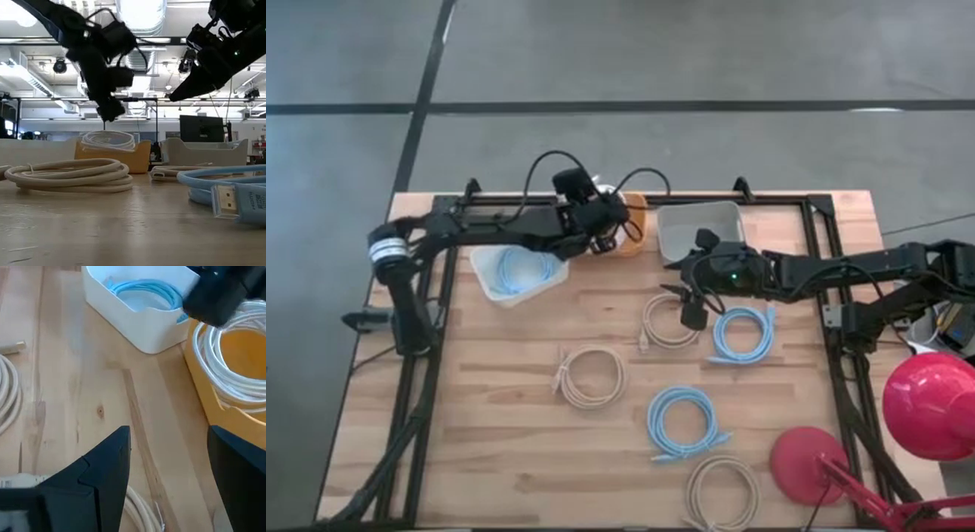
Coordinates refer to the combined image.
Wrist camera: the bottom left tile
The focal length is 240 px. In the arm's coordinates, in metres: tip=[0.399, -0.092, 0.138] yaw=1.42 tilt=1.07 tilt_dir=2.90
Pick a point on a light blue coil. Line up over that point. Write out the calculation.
Light blue coil: at (141, 292)
Spot straight below the gripper: (137, 521)
Gap right in the image: about -0.012 m
Gap up in the image: about 0.386 m
Image right, in the arm's axes = (cos(yaw), sin(yaw)) = (cos(1.42), sin(1.42)) = (0.150, 0.989)
Image up, in the arm's axes = (-sin(yaw), cos(yaw)) = (-0.989, 0.150)
Move = gap right * image right + gap up * image up = -0.012 * (0.150, 0.989) + 0.386 * (-0.989, 0.150) = (-0.384, 0.046) m
New position = tip + move = (0.399, -0.092) + (-0.384, 0.046) = (0.015, -0.046) m
Length of the move = sqrt((-0.384)^2 + 0.046^2) = 0.387 m
Lined up before moving (within 0.02 m)? 0.387 >= 0.02, so no
